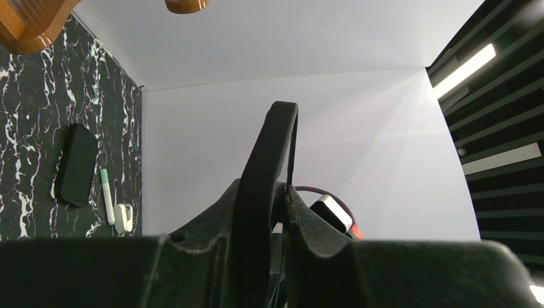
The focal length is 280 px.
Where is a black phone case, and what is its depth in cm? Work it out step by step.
Pixel: (78, 160)
Edges: (69, 204), (85, 127)
Apparent size = √((85 − 69)² + (204 − 127)²) = 79 px
True size ≈ 15.0 cm
Depth = focal length × true size / apparent size = 280 × 15.0 / 79 = 53.2 cm
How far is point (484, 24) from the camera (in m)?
2.01
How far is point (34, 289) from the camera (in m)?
0.03
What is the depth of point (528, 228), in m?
1.87
